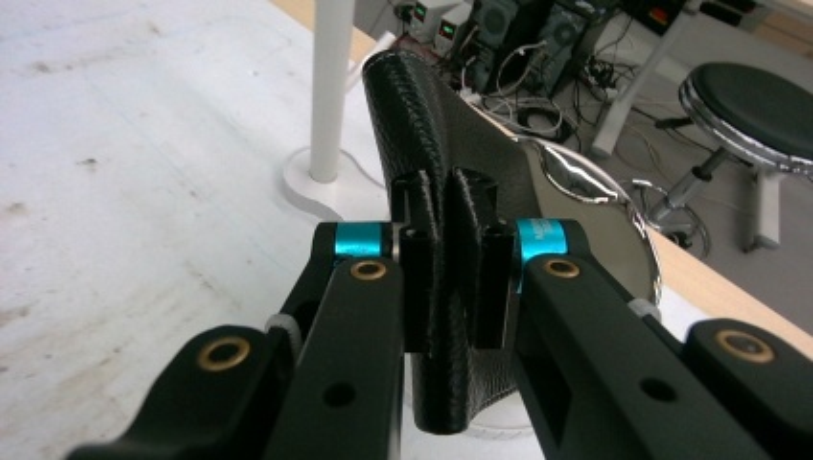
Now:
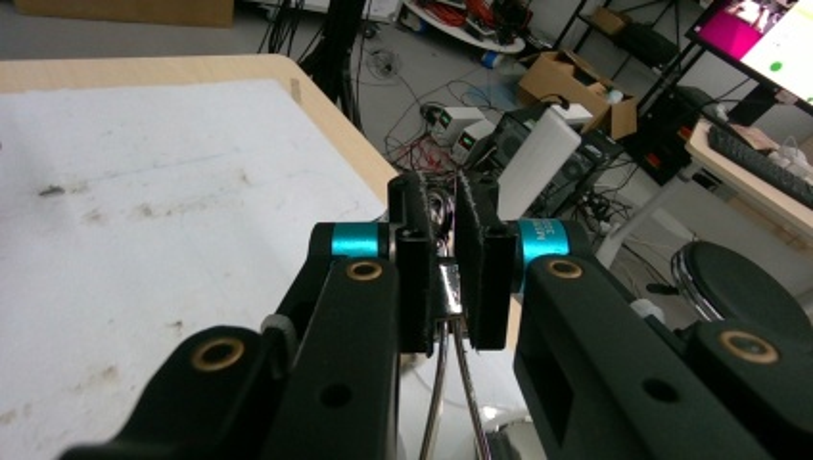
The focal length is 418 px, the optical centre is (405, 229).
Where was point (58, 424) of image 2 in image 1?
out of view
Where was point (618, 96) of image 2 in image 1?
out of view
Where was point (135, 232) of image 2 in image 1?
[30, 87]
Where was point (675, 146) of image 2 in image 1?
out of view
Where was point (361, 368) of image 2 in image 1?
on the gripper
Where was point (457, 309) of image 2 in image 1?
moved
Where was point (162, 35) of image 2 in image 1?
out of view
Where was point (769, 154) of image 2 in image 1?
out of view
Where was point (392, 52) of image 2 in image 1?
out of view
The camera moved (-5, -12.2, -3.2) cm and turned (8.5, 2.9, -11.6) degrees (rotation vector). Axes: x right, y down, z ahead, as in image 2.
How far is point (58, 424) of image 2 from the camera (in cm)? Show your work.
Match in image 1: out of view, so can't triangulate
Estimated depth ≈ 25.0 cm
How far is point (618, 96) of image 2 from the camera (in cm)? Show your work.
Match in image 1: out of view, so can't triangulate
Estimated depth ≈ 235.4 cm
